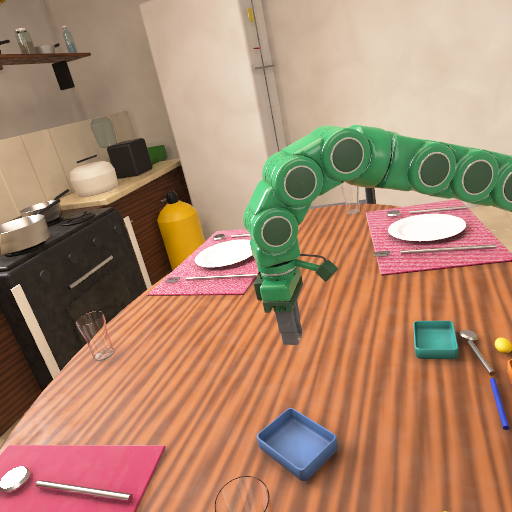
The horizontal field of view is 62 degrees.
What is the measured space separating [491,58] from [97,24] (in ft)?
11.94

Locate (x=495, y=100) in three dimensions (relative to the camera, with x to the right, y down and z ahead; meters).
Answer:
(1.995, -1.296, 3.560)

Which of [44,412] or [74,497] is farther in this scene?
[44,412]

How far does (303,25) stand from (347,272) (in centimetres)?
297.9

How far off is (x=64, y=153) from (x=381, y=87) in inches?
110.96

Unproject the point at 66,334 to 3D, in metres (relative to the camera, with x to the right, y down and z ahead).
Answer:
(-1.140, 0.472, 2.570)

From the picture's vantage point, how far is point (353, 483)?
80.2 cm

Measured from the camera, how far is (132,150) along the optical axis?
147.73 inches

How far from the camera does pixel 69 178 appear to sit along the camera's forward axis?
370.9cm

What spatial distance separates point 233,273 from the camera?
1.78 meters

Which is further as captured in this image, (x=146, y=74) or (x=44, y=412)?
(x=146, y=74)

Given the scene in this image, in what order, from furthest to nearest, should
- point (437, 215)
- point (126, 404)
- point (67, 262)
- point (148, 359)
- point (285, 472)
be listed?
1. point (67, 262)
2. point (437, 215)
3. point (148, 359)
4. point (126, 404)
5. point (285, 472)

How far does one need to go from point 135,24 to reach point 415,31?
8.497ft

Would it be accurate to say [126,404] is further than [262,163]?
No

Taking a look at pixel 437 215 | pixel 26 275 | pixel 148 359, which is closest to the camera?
pixel 148 359

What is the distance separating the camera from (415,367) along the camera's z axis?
3.461 feet

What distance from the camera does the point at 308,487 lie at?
0.81 m

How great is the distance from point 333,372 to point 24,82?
13.920ft

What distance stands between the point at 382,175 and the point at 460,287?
84.3 centimetres

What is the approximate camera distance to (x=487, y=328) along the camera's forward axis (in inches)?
44.71

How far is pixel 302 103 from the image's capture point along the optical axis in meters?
4.01

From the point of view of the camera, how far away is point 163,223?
12.065 ft

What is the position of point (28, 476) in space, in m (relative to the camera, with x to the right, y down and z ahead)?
(-0.510, 0.495, 0.958)
